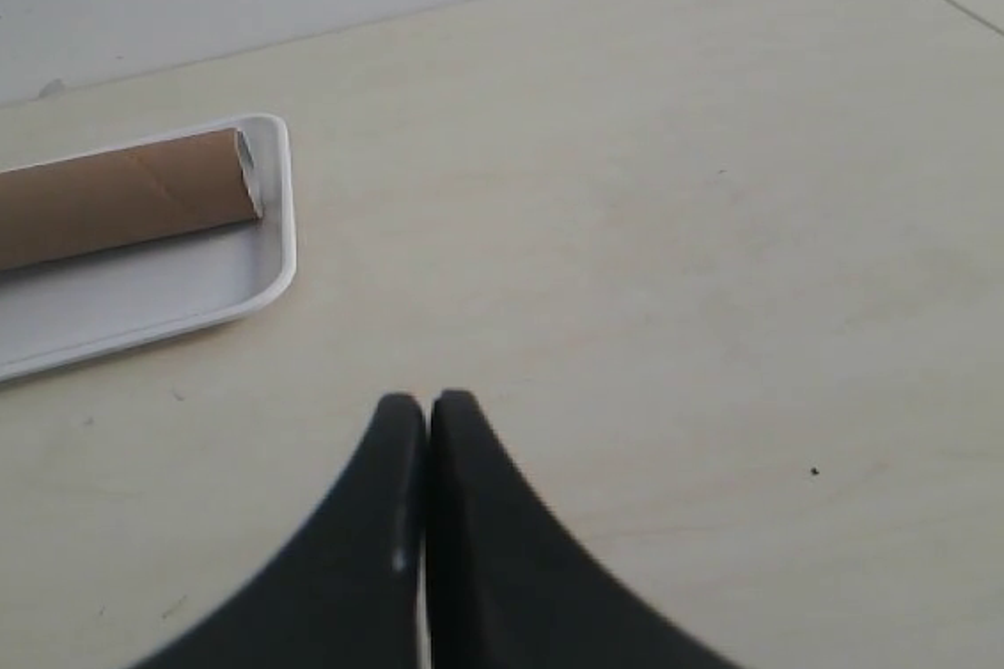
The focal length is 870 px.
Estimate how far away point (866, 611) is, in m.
0.267
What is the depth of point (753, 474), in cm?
31.0
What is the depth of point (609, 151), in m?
0.491
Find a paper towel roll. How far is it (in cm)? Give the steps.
Pixel: (0, 222)
Edges: (47, 163), (65, 255)
Apparent size = √((65 - 47)² + (255 - 163)²) = 94 px
Real size ≈ 4.9 cm
Depth = focal length · real size / apparent size = 870 · 4.9 / 94 = 45.4 cm
